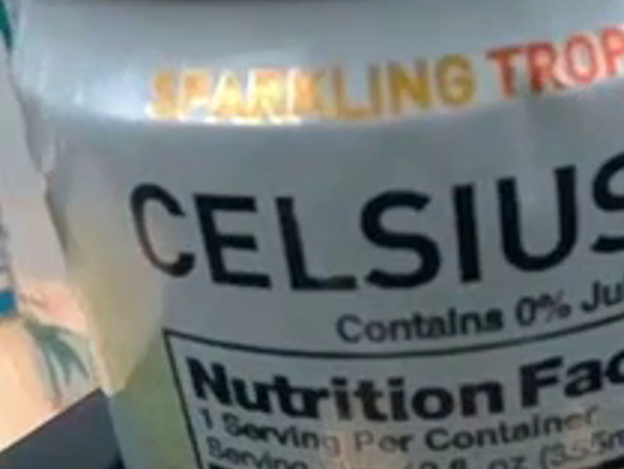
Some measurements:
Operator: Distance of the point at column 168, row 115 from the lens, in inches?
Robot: Roughly 2.0 in from the viewpoint.
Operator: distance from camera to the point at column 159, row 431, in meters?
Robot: Approximately 0.065 m.
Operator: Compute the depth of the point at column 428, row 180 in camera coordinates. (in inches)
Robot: About 1.9 in.
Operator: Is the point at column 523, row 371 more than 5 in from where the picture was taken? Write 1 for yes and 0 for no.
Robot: 0
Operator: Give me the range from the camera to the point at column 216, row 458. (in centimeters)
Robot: Roughly 6.3 cm.
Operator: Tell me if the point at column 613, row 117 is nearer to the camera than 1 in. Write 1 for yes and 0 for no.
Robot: 0
